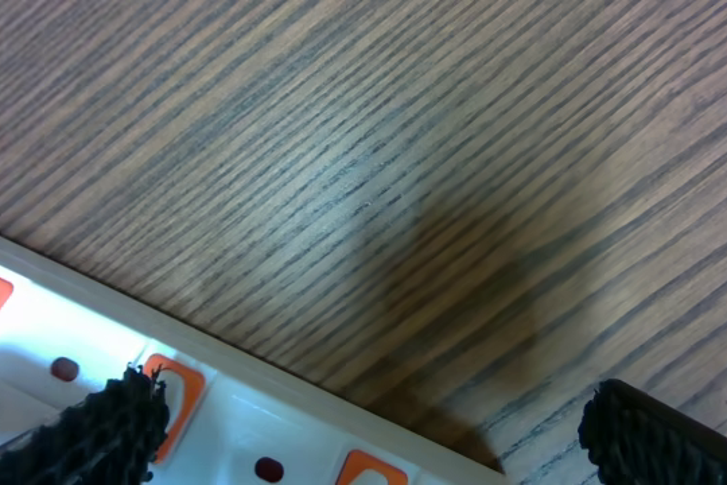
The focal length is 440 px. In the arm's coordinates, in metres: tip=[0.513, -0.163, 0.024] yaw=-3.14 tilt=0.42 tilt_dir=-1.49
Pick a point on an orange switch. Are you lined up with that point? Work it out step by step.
Orange switch: pixel (360, 464)
Spot straight below the gripper: (388, 366)
Offset right in the picture: about -0.006 m
Offset up in the picture: about -0.017 m
Picture right, in the arm's axes = (cos(yaw), sin(yaw)) = (cos(-3.14), sin(-3.14)) = (-1.000, -0.002)
Picture up, in the arm's axes = (-sin(yaw), cos(yaw)) = (0.002, -1.000)
Move = offset right * picture right + offset up * picture up = -0.006 * (-1.000, -0.002) + (-0.017) * (0.002, -1.000) = (0.006, 0.017) m
Goal = tip + move = (0.513, -0.163) + (0.006, 0.017) = (0.519, -0.146) m
Length of the move = sqrt(0.006^2 + 0.017^2) = 0.018 m
Lined up (within 0.02 m)? 0.018 < 0.02, so yes
